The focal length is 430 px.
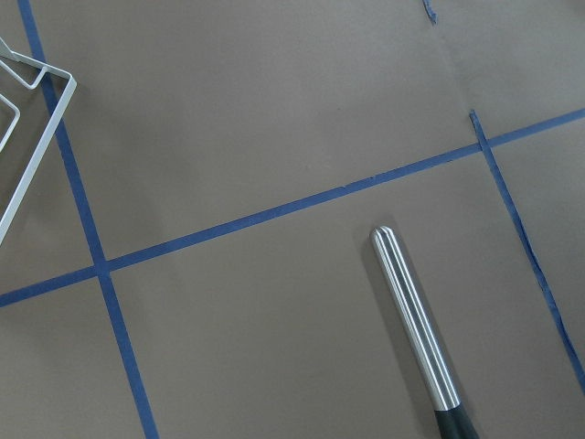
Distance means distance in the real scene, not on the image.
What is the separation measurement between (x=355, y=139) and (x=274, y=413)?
0.27m

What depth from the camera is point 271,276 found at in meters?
0.39

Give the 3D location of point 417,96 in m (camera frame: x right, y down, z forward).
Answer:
(0.133, -0.134, 0.454)

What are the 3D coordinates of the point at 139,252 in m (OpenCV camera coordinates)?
(-0.137, 0.027, 0.378)

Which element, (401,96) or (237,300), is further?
(401,96)

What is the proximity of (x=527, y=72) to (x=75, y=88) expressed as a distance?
48.1cm

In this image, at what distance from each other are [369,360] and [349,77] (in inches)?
11.22

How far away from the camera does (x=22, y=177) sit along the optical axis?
0.37 meters

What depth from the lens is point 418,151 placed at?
1.454 feet

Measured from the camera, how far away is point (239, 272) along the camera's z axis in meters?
0.39

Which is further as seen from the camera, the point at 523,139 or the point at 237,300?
the point at 523,139

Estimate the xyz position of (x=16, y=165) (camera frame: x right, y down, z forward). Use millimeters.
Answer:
(-242, -49, 372)

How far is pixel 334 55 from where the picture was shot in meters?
0.45

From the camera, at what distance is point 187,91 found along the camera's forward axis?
16.21 inches

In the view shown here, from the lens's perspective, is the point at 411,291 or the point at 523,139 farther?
the point at 523,139

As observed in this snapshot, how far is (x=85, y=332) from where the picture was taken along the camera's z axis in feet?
1.18

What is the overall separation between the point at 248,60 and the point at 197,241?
0.19 m

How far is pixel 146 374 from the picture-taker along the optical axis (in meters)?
0.36

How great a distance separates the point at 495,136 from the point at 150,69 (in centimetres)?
36.6

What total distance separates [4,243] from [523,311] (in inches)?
19.31

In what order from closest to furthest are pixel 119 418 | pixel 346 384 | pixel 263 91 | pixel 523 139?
pixel 119 418, pixel 346 384, pixel 263 91, pixel 523 139

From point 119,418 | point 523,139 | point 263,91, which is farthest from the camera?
point 523,139

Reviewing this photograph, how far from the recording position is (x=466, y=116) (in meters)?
0.46
